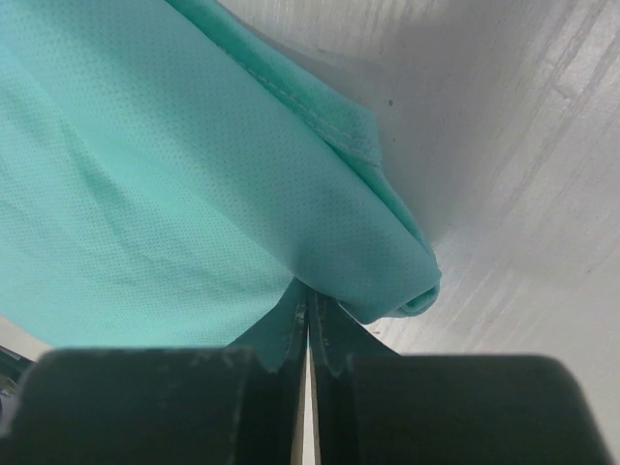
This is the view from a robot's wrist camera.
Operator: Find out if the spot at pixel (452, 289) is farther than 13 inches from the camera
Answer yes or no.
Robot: no
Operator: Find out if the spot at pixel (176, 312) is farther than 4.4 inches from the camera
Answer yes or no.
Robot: yes
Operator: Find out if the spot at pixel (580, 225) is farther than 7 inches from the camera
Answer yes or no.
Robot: no
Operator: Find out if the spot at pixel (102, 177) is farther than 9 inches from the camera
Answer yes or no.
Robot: no
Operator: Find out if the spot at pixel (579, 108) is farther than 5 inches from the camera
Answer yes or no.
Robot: no
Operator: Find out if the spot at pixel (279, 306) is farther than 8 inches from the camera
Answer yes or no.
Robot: no
